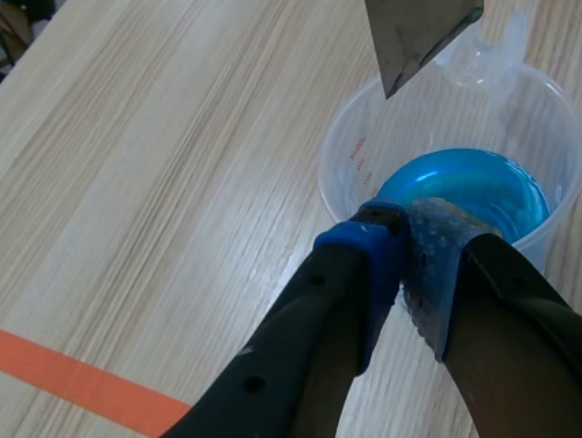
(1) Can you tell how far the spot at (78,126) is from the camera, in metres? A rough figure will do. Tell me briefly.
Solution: From the viewpoint of this photo, the spot at (78,126) is 0.40 m away.
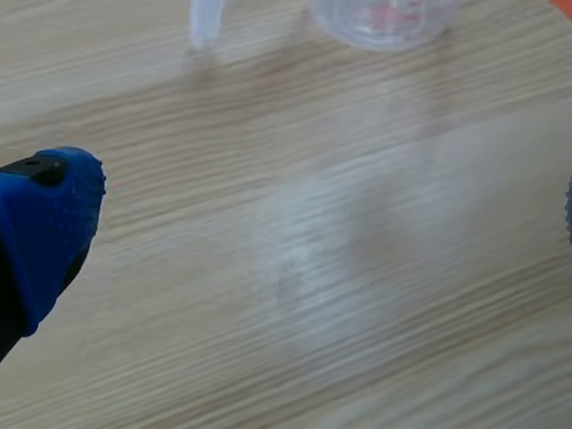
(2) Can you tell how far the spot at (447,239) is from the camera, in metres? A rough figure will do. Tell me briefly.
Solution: From the viewpoint of this photo, the spot at (447,239) is 0.22 m away.
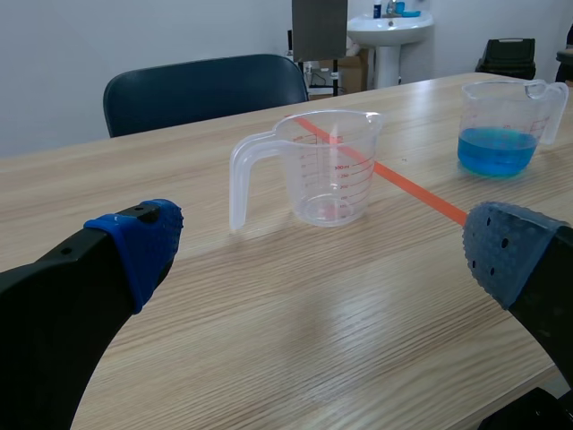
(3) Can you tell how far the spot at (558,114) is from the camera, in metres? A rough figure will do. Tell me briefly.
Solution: From the viewpoint of this photo, the spot at (558,114) is 0.39 m away.
